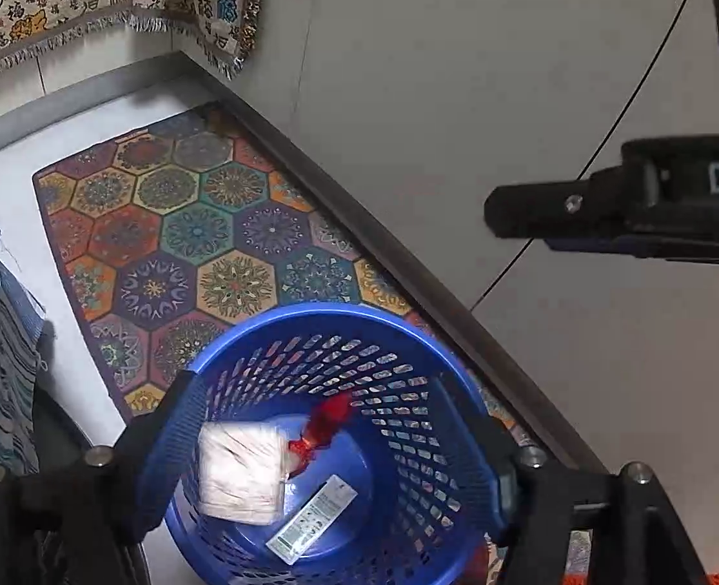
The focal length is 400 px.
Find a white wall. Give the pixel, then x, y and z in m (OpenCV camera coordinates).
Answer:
(482, 17), at (0.131, -0.267, 0.309)

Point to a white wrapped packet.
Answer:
(240, 475)

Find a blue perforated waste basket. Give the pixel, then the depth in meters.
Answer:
(424, 365), 0.330 meters

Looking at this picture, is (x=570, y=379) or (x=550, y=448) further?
(x=550, y=448)

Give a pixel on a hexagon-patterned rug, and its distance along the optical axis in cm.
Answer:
[192,223], 62.7 cm

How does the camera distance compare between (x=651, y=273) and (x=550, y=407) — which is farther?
(x=550, y=407)

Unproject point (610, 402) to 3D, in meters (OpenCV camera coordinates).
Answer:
(0.327, 0.144, 0.423)

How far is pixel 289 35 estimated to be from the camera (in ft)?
1.658

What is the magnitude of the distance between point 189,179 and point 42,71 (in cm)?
44.6

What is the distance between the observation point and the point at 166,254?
58.1 cm

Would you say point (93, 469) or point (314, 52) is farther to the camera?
point (314, 52)

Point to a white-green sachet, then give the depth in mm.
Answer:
(315, 517), 385 mm

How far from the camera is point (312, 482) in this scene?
0.434 m

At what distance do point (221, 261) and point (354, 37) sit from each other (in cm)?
39.3

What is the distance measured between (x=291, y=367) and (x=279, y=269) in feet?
0.925

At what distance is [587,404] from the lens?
0.454m

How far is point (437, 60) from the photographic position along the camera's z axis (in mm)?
376

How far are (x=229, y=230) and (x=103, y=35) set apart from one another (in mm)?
553

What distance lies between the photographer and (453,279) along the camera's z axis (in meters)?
0.539

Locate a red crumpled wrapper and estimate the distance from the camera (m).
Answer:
(327, 420), 0.432 m

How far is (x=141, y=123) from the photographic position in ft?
2.419

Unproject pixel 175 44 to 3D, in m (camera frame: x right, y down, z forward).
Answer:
(-0.433, -0.599, 0.743)

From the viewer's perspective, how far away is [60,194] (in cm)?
58.0
